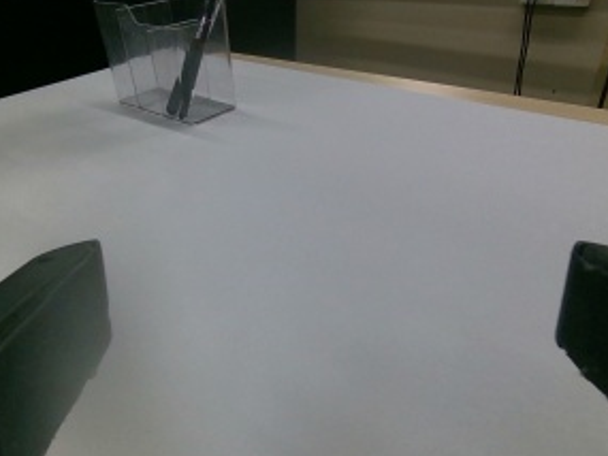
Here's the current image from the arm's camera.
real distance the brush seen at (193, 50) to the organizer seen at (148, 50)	4.3 cm
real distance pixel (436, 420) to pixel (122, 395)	12.0 cm
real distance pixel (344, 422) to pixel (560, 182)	22.8 cm
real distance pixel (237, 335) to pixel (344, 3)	161.7 cm
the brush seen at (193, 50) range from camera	39.8 cm
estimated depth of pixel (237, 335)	20.6 cm
